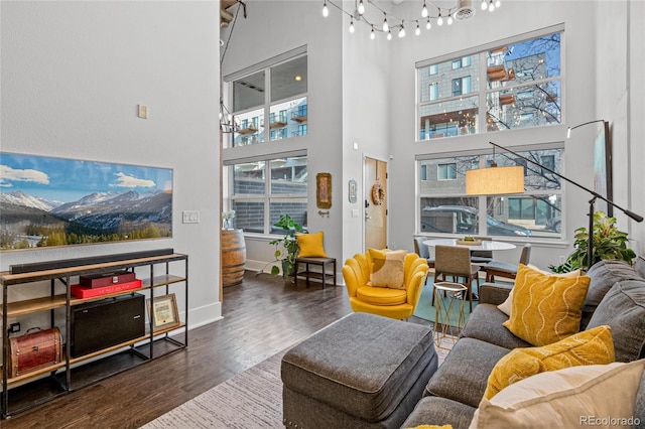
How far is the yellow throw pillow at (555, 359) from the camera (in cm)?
96.5
